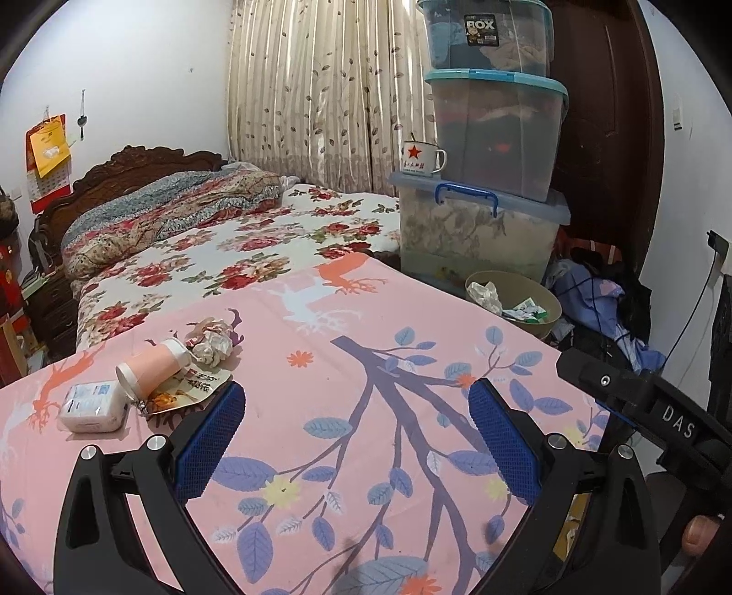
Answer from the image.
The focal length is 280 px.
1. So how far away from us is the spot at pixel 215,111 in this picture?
Roughly 1.774m
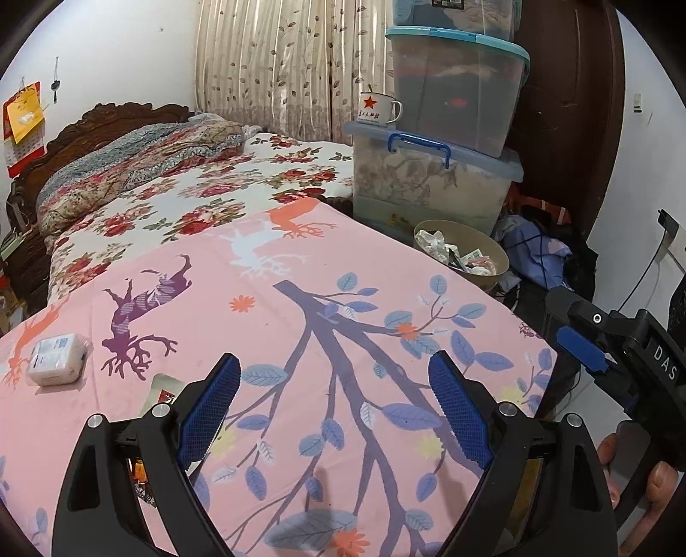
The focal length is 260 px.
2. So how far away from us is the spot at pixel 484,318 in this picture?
Roughly 0.316m
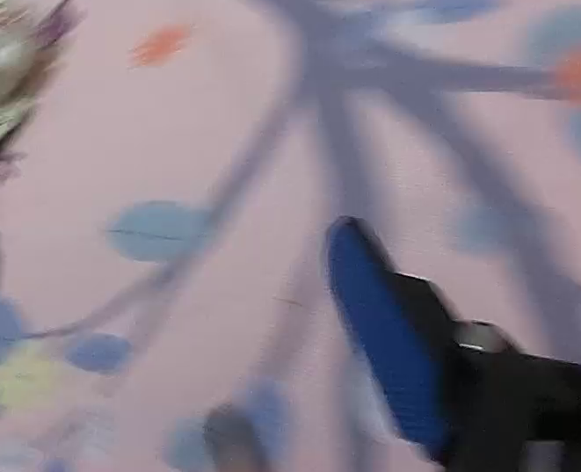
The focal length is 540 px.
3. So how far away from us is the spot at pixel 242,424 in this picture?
Roughly 0.158m
